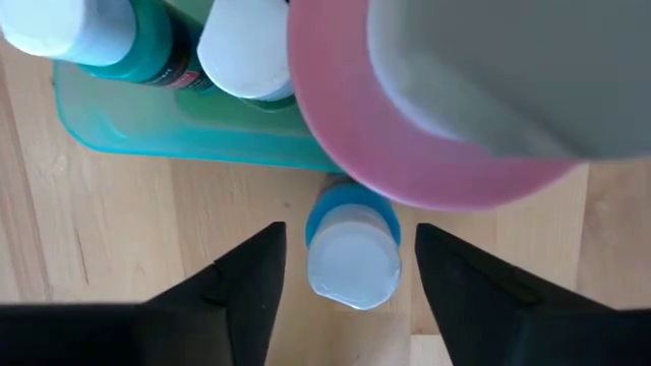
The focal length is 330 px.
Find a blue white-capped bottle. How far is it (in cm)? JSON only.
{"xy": [350, 266], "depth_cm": 9.1}
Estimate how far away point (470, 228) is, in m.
0.187
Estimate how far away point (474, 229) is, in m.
0.187
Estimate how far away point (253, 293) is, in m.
0.072
